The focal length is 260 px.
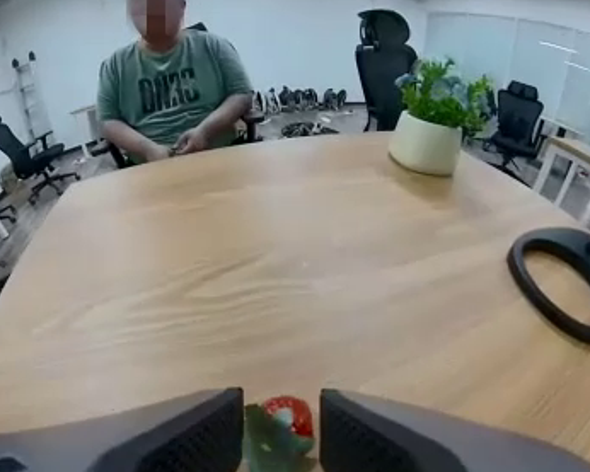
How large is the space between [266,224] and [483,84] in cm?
35.9

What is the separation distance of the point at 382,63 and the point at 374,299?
1.27 m

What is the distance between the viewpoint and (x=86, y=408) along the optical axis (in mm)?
109

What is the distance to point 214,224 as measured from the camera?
0.881 ft

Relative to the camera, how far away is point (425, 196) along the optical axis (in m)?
0.33

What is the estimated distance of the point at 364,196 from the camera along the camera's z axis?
32.1 centimetres

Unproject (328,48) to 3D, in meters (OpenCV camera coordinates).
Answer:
(0.677, -3.677, 4.526)

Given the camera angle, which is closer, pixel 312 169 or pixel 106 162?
pixel 312 169

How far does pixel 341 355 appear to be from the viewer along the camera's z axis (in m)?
0.15

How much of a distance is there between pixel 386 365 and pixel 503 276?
16.6cm

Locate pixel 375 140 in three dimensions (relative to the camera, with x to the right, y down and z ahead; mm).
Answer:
(172, -205, 529)

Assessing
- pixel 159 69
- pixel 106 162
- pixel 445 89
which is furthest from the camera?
pixel 106 162

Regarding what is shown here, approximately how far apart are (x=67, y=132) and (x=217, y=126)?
4700 mm

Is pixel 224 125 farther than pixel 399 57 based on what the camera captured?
No

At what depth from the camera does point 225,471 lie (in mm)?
78

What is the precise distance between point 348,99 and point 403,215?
5830mm

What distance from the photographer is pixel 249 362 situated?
0.15 metres

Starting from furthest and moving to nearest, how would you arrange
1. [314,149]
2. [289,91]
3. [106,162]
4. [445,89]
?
[289,91] > [106,162] > [314,149] > [445,89]

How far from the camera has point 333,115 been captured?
4.65m

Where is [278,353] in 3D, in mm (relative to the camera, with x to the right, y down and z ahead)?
(-10, 75, 152)

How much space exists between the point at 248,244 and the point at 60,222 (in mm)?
287

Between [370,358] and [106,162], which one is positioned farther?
[106,162]

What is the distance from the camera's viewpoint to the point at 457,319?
0.571 ft
